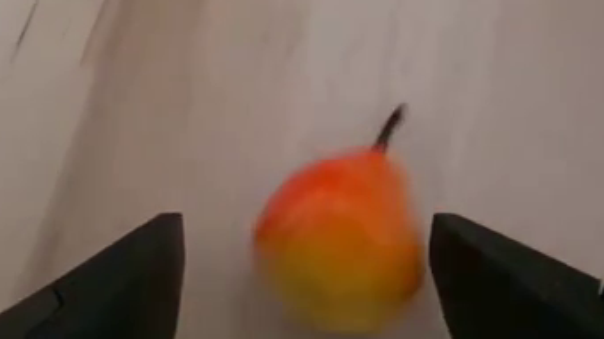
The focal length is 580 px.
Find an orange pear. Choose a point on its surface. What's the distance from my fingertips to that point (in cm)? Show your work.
Where the fingertips would meet: at (312, 244), depth: about 11.0 cm
Orange pear: at (341, 242), depth: about 9.6 cm
Ahead = object depth - fingertip depth = 9.6 - 11.0 = -1.4 cm
Right of the fingertips: about 0.4 cm
Down from the fingertips: about -0.3 cm
Straight-line distance = sqrt(ahead^2 + right^2 + down^2) = sqrt((-1.4)^2 + 0.4^2 + (-0.3)^2) = 1.5 cm
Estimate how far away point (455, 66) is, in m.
0.133
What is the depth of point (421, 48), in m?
0.135
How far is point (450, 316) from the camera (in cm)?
9.7
